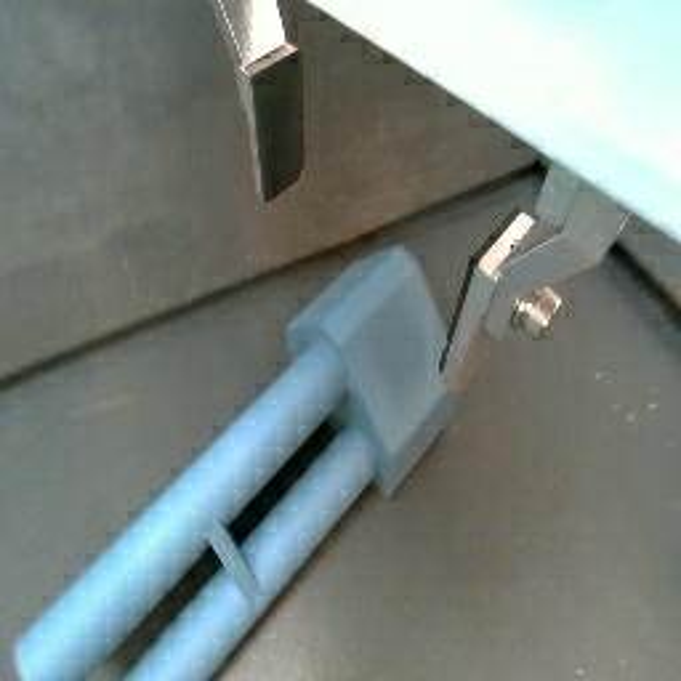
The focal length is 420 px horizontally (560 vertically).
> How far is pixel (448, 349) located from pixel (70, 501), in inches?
6.5 inches
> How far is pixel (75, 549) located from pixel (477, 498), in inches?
6.6 inches
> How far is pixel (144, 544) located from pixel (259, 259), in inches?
5.3 inches
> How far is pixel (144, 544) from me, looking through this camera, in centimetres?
12.1 centimetres
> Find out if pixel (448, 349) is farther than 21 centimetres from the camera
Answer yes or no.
No
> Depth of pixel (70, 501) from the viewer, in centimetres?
17.8 centimetres
